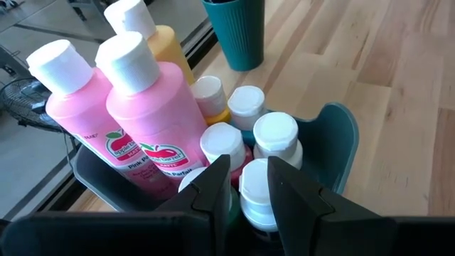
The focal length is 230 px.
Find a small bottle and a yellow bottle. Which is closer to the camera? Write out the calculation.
Small bottle: at (151, 103), depth ~ 12.3 cm
Yellow bottle: at (129, 17), depth ~ 14.8 cm
Compare the depths: 12.3 < 14.8
Answer: small bottle
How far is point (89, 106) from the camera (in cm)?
13.8
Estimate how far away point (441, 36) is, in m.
0.30
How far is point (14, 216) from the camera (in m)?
1.35
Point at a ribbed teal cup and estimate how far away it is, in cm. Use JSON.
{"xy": [236, 16], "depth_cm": 27.2}
